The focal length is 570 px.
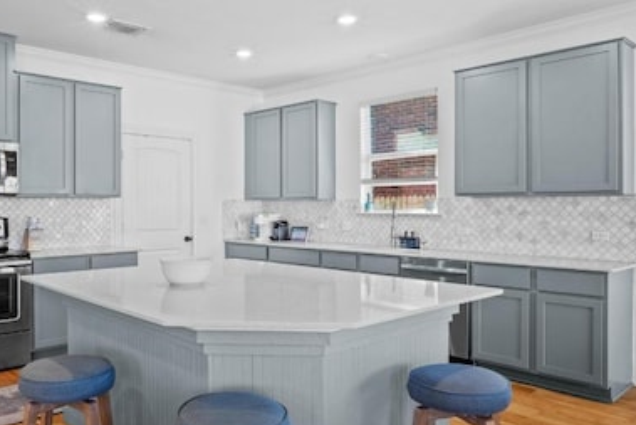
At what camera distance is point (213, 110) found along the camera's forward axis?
6.54 meters

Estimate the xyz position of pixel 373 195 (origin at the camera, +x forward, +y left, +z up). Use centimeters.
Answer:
(608, -56, 18)

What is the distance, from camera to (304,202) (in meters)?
6.63

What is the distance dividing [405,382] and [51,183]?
361cm

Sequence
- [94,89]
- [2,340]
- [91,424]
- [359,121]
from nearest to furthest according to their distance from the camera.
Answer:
[91,424]
[2,340]
[94,89]
[359,121]

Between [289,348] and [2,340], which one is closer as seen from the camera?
[289,348]

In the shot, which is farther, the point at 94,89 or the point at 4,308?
the point at 94,89

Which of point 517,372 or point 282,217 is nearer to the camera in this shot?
point 517,372

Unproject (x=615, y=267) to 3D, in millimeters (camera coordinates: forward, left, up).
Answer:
(4120, -1974, -373)

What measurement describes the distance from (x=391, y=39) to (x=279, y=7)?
4.14 ft

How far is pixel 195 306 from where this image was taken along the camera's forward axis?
7.44 feet

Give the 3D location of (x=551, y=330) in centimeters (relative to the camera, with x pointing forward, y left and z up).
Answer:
(420, -160, -82)

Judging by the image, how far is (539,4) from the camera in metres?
4.25

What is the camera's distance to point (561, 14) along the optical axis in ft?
14.8

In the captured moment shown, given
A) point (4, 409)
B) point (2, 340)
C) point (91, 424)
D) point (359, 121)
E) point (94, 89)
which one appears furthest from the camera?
point (359, 121)

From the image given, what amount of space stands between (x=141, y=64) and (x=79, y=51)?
2.27 feet

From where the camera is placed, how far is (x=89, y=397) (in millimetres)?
2266

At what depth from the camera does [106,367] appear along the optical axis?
94.0 inches

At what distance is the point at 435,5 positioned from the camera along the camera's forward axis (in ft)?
13.8

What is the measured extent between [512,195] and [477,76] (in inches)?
39.8

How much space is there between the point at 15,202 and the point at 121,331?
2.82 m

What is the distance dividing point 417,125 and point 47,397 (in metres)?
4.37

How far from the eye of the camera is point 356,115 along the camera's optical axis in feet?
20.1
